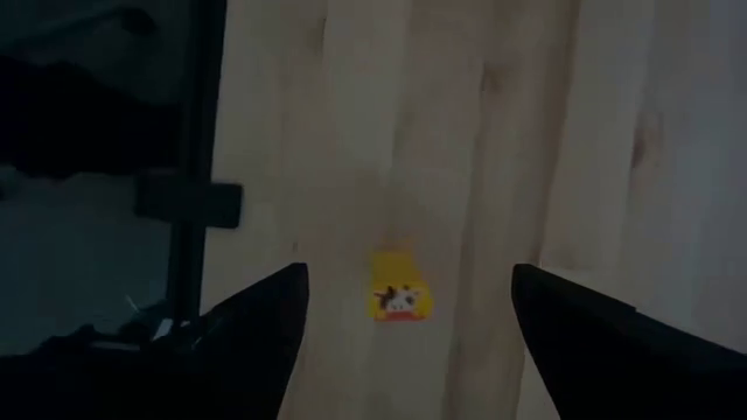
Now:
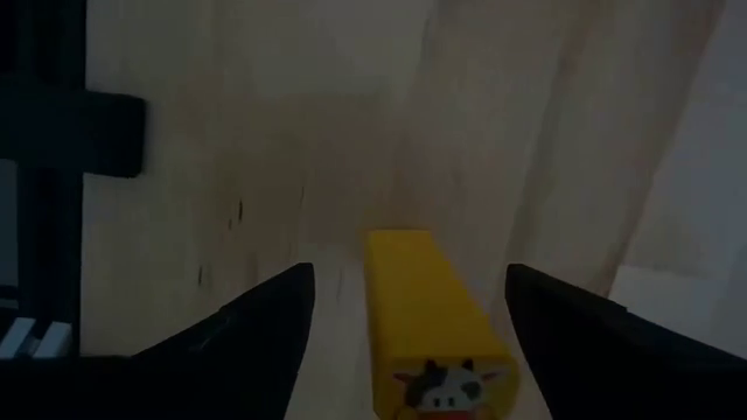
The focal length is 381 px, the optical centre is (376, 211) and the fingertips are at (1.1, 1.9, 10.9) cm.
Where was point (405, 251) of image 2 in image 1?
[388, 258]
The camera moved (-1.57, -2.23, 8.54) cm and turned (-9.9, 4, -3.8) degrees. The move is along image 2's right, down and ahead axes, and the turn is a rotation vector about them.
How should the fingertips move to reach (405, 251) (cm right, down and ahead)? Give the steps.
In image 1: (388, 258)
Lens distortion: small
With the camera's turn undone = (388, 258) rotated by (9.9, -4, 3.8) degrees = (360, 192)
Disparity in y = 192 - 251 = -59 px
Pixels from centre = 192 - 211 = -19 px
Depth = (focal length · move down - pixels from centre · move ahead) / disparity = (381 · (-2.23) - (-19) · 8.54) / (-59) = (-849.63 - (-162.26)) / (-59) = -687.37 / (-59) = 11.7 cm
Right of the camera = (x - centre x) · depth / focal length = (405 - 376) · 11.7 / 381 = 0.9 cm
Down from the camera = (y - centre y) · depth / focal length = (251 - 211) · 11.7 / 381 = 1.2 cm
From the fingertips = (right, down, depth) - fingertips = (0.9, 1.2, 11.7) - (1.1, 1.9, 10.9) = (-0.2, -0.7, 0.8) cm
Is that point where the fingertips would close? maybe
